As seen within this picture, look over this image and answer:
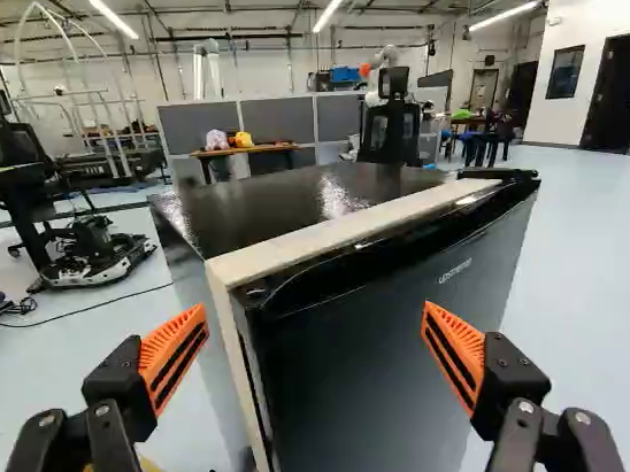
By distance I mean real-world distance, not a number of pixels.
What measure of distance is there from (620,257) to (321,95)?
2871mm

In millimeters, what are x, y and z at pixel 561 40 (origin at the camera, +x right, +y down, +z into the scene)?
(5131, -4069, 5749)

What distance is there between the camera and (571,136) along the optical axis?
227.73 inches

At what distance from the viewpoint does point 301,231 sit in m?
0.24

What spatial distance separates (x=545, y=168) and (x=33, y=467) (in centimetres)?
583.4

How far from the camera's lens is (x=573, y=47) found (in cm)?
555.5

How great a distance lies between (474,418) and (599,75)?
26.132 ft

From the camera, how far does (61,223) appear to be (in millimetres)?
3222

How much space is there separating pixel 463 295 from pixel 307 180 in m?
0.29

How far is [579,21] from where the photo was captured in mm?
5363

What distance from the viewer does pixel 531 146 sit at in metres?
6.52

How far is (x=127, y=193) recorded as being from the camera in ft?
14.56

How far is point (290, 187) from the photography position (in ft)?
1.38

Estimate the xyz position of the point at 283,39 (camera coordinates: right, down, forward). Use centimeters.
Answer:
(-77.9, -480.8, 690.3)

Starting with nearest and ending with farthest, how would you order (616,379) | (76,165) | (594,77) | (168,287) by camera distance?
(616,379) < (168,287) < (76,165) < (594,77)

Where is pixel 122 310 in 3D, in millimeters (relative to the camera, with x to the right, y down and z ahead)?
(-1057, 410, 1468)

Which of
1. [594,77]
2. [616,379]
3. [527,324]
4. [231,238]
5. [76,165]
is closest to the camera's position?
[231,238]

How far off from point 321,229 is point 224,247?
8.4cm

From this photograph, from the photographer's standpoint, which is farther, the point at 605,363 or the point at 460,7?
the point at 460,7

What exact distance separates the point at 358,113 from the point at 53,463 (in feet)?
12.03

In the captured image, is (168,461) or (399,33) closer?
(168,461)

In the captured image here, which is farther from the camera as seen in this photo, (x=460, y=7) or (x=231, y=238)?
(x=460, y=7)

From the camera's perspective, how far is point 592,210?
98.60 inches
